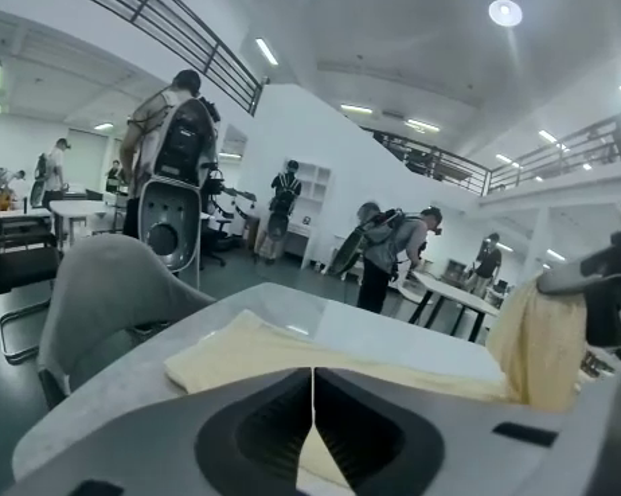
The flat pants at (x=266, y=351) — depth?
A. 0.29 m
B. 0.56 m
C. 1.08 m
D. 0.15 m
A.
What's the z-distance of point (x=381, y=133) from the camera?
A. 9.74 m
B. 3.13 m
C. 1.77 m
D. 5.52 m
D.
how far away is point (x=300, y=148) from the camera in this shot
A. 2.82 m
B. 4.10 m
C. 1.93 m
B.
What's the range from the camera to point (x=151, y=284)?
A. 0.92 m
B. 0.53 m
B.
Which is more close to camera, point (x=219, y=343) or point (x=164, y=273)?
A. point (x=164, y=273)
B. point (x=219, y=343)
B.
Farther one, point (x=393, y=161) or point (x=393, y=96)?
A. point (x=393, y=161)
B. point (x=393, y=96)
B.
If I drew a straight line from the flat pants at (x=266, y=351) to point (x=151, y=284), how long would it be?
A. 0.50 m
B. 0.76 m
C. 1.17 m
A.
